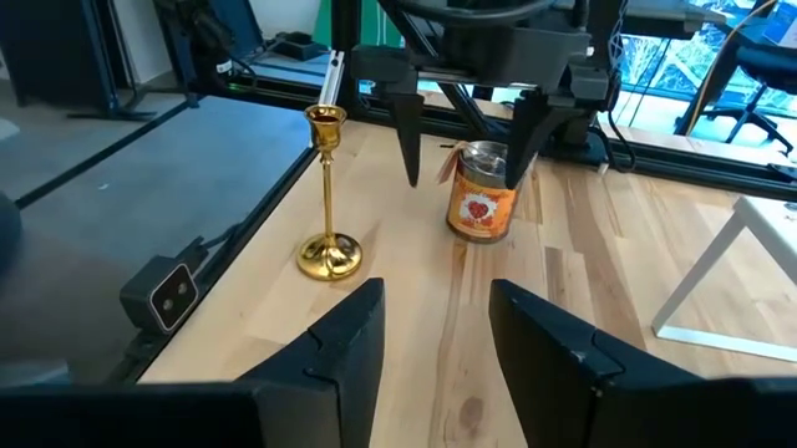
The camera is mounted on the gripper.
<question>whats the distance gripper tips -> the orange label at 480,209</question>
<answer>About 33.2 centimetres</answer>
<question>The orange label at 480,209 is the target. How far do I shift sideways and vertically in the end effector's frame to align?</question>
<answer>Right 6.8 centimetres and down 8.2 centimetres</answer>
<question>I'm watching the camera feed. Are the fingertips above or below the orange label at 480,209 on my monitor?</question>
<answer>Below</answer>
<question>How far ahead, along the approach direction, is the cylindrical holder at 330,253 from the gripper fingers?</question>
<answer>About 27.6 centimetres</answer>
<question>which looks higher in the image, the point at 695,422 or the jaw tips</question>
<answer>The jaw tips</answer>
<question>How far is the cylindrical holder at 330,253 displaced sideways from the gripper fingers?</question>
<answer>Left 8.8 centimetres</answer>
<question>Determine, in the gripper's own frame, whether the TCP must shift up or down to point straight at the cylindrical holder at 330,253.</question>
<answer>Down</answer>
